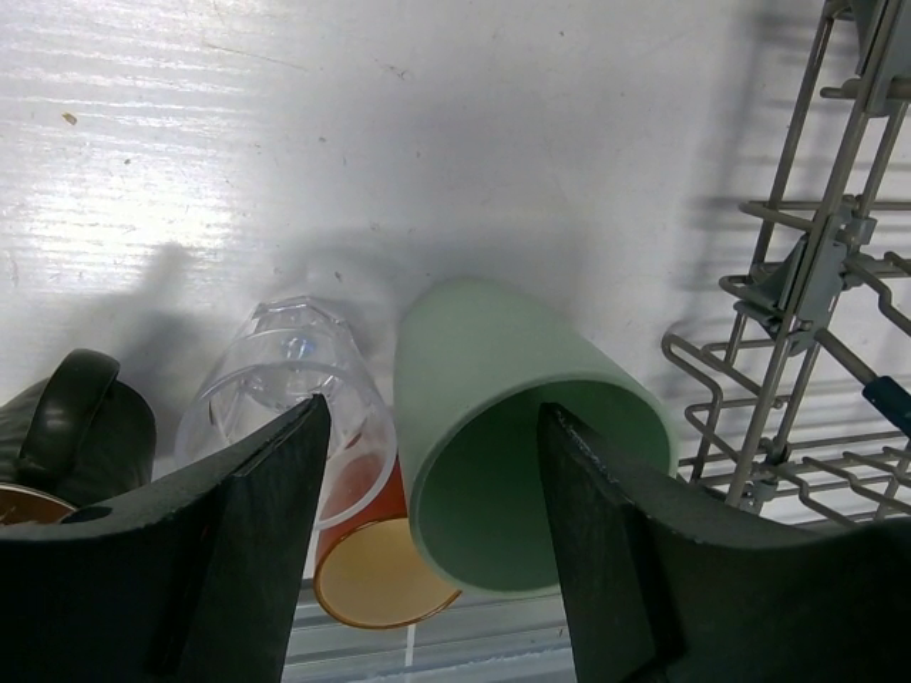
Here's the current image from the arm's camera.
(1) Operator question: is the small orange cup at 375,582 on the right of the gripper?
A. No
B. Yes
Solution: A
